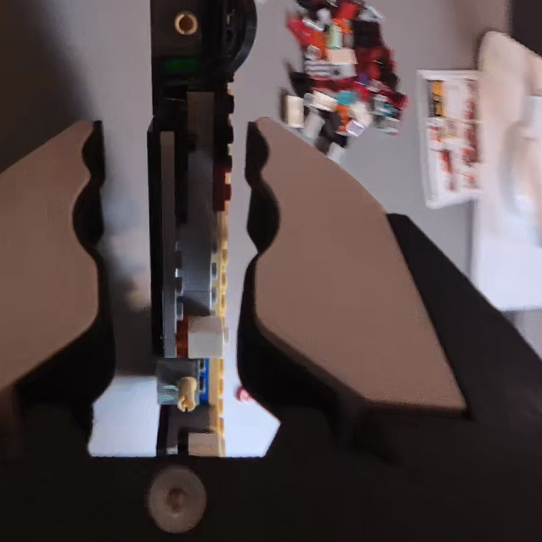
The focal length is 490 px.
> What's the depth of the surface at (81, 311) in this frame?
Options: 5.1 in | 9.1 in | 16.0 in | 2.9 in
2.9 in
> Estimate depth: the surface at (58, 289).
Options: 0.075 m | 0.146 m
0.075 m
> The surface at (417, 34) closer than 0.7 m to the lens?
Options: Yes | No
Yes
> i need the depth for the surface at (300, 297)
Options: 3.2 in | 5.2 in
3.2 in
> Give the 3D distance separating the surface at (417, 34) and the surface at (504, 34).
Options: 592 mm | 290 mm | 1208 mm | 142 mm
142 mm
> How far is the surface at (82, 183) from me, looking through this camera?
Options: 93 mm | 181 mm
93 mm
